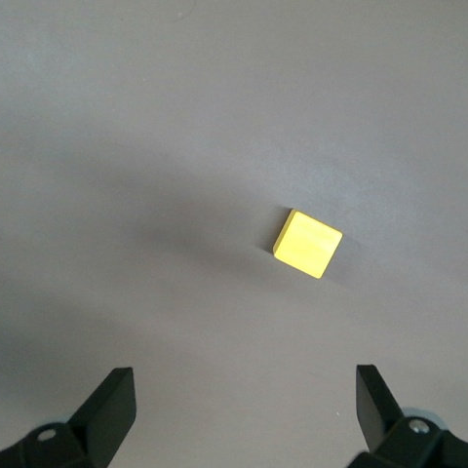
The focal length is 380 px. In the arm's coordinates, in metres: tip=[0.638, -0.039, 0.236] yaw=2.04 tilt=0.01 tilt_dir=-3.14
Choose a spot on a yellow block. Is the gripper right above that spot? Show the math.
Yellow block: pixel (308, 245)
Going straight down, the gripper lands at: (256, 269)
Gap right in the picture ≈ 0.048 m
Gap up in the picture ≈ 0.031 m
Picture right, in the arm's axes = (cos(yaw), sin(yaw)) = (cos(2.04), sin(2.04)) = (-0.452, 0.892)
Picture up, in the arm's axes = (-sin(yaw), cos(yaw)) = (-0.892, -0.452)
Move = gap right × picture right + gap up × picture up = 0.048 × (-0.452, 0.892) + 0.031 × (-0.892, -0.452) = (-0.049, 0.029) m
Target = tip + move = (0.638, -0.039) + (-0.049, 0.029) = (0.589, -0.010) m
Distance to move = √((-0.049)² + 0.029²) = 0.057 m
Lined up (within 0.02 m)? 0.057 ≥ 0.02, so no
